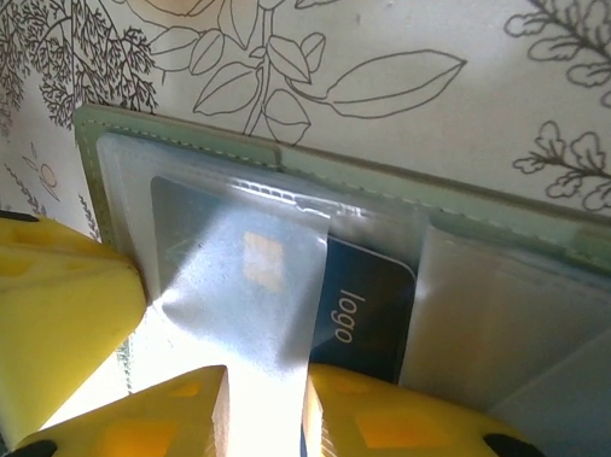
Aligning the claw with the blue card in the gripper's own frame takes 0.6 in right and 1.0 in up.
